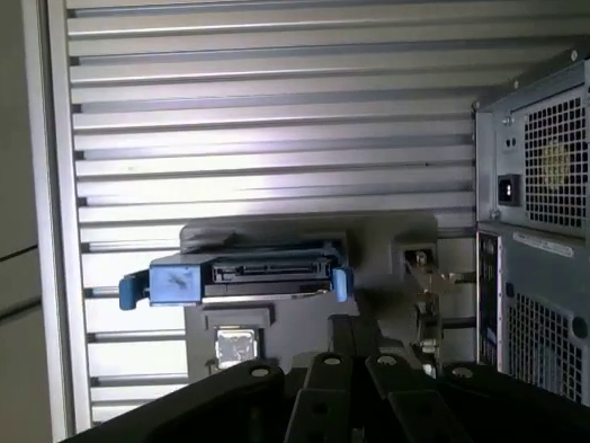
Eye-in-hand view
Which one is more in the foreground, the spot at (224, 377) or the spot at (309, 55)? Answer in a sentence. Looking at the spot at (224, 377) and the spot at (309, 55), what sits nearer the lens is the spot at (224, 377).
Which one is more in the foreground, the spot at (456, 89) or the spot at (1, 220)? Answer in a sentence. Looking at the spot at (456, 89) and the spot at (1, 220), what sits nearer the lens is the spot at (456, 89).
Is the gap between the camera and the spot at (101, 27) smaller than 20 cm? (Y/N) N.
